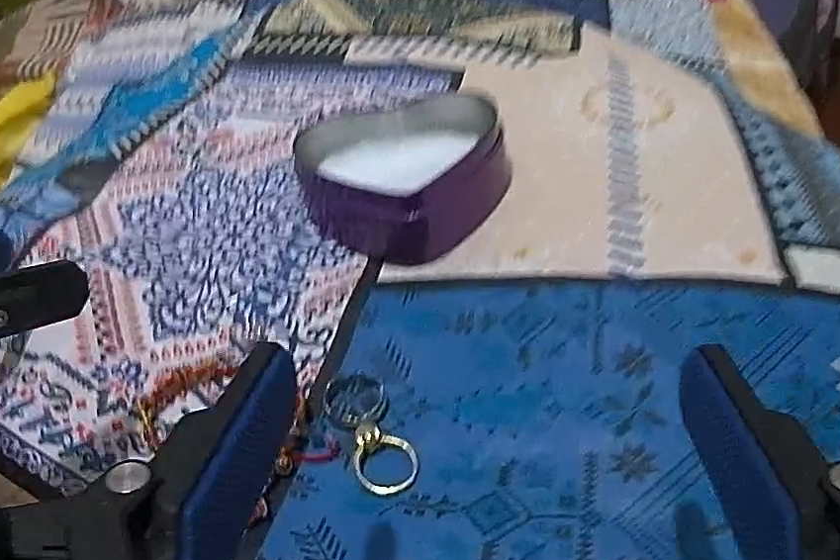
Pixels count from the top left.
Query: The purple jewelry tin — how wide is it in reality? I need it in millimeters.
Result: 93 millimetres
